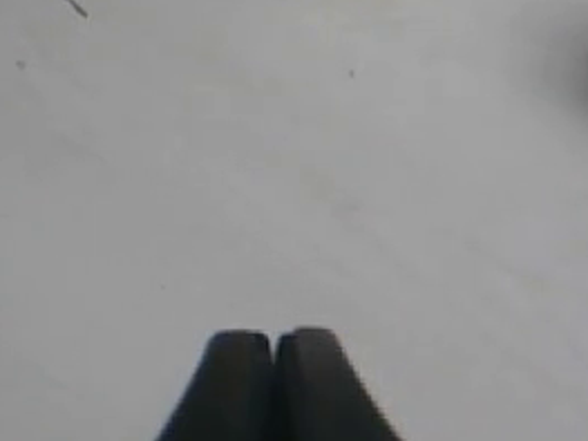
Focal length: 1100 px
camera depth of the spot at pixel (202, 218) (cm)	39.5
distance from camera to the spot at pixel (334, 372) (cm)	10.6
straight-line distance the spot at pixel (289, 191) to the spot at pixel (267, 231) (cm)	1.7
